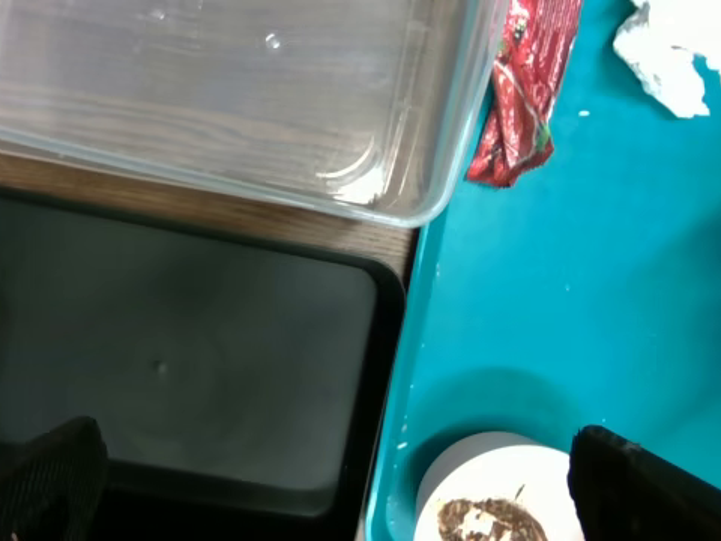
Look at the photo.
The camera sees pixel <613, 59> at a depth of 305 millimetres.
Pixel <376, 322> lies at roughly 310 millimetres from the camera.
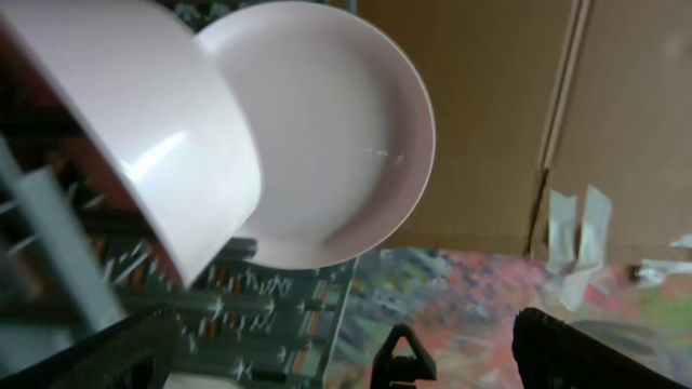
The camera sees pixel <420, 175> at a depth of 248 millimetres.
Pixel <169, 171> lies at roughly 103 millimetres from the camera.
